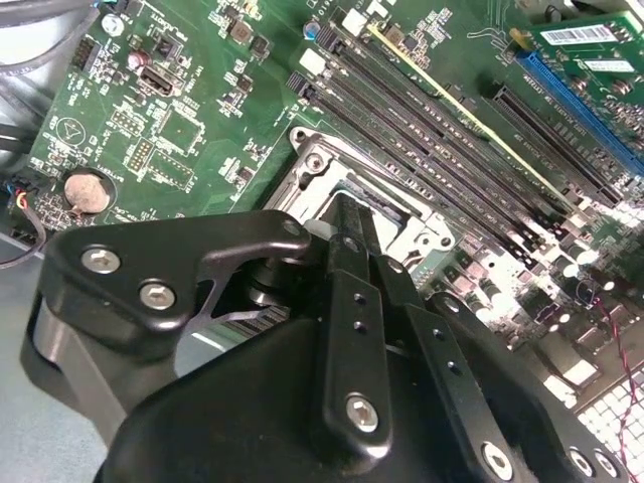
How far away from the viewer does pixel (110, 77) sit in millimeters?
Answer: 173 mm
How far apart are pixel (142, 40) and pixel (75, 244) in real space, point to point in millimeters?
Answer: 132 mm
Given pixel (330, 167) and pixel (429, 397), return the one farther from the camera.
Answer: pixel (330, 167)
Checking: how far is pixel (168, 323) from my camera right now in millimeters?
Answer: 66 mm
